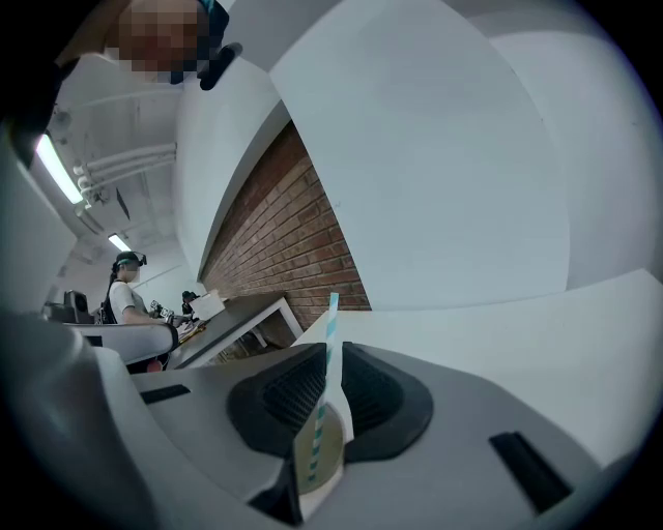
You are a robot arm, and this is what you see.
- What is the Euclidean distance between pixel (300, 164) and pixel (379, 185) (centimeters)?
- 42.8 cm
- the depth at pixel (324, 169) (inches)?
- 11.6 in
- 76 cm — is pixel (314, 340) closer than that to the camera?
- yes
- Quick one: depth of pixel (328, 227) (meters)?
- 0.581 m
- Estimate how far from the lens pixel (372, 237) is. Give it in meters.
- 0.298 m
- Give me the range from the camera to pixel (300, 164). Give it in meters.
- 0.532 m
